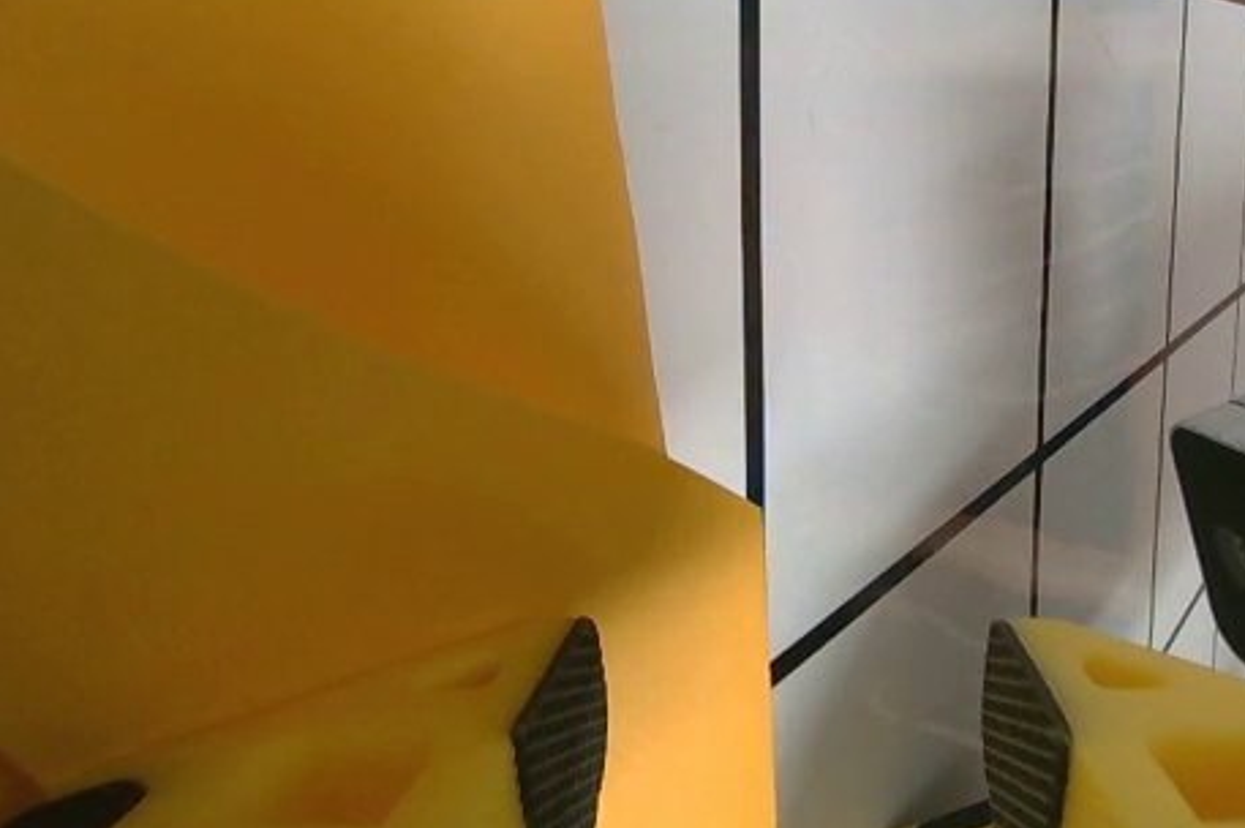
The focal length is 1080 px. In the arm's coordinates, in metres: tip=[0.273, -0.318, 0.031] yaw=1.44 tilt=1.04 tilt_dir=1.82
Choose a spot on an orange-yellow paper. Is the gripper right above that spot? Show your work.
Orange-yellow paper: pixel (227, 469)
Going straight down, the gripper lands at: (636, 617)
Offset right in the image ≈ -0.038 m
Offset up in the image ≈ 0.025 m
Image right, in the arm's axes = (cos(yaw), sin(yaw)) = (cos(1.44), sin(1.44)) = (0.130, 0.991)
Image up, in the arm's axes = (-sin(yaw), cos(yaw)) = (-0.991, 0.130)
Move = offset right * image right + offset up * image up = -0.038 * (0.130, 0.991) + 0.025 * (-0.991, 0.130) = (-0.030, -0.034) m
Goal = tip + move = (0.273, -0.318) + (-0.030, -0.034) = (0.243, -0.352) m
Length of the move = sqrt((-0.030)^2 + (-0.034)^2) = 0.045 m
Lined up (within 0.02 m)? 0.045 >= 0.02, so no
